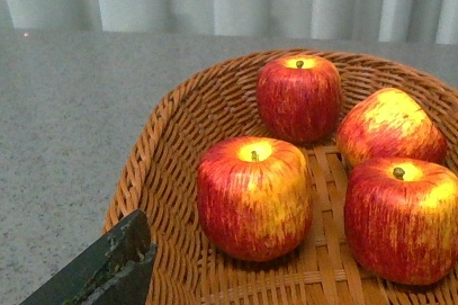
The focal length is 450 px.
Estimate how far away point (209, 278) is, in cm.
25.7
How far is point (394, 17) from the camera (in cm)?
64.5
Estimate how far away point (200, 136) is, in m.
0.352
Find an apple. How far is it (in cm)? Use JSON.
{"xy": [405, 208], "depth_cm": 22.7}
